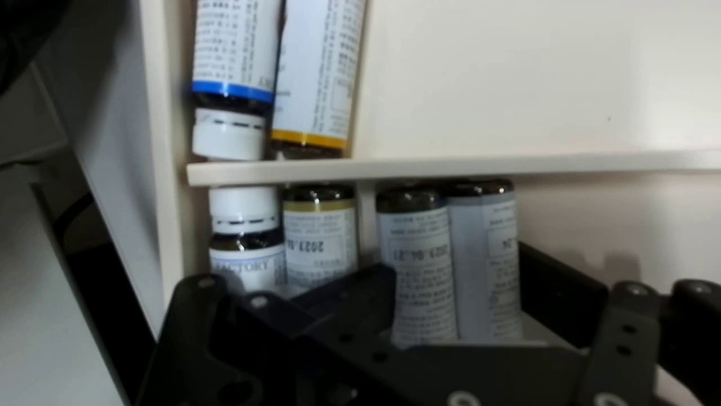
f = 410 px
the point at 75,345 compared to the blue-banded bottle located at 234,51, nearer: the blue-banded bottle located at 234,51
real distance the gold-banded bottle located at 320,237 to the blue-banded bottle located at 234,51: 5.8 cm
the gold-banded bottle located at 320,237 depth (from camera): 12.7 cm
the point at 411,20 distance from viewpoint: 13.7 cm
